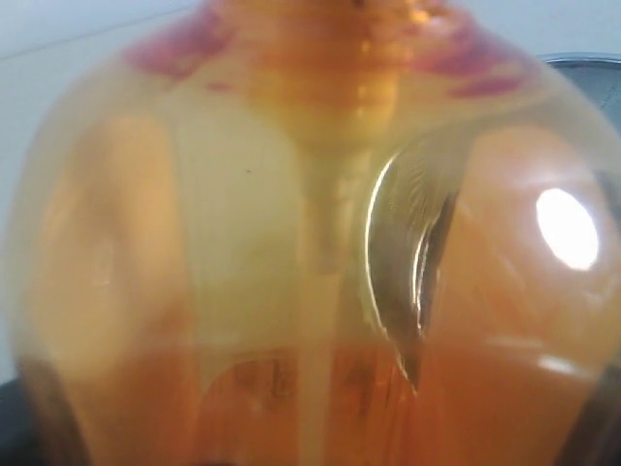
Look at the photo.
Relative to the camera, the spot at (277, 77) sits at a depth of 38.2 centimeters.
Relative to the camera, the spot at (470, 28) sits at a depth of 39.7 centimeters.
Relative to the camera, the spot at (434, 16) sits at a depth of 40.5 centimeters.
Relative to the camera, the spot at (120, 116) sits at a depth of 36.4 centimeters.
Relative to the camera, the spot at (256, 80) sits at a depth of 38.3 centimeters.
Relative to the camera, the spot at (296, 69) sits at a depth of 38.4 centimeters.
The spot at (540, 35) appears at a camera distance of 38.5 centimeters.
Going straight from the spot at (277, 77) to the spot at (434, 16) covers 14.4 centimeters.
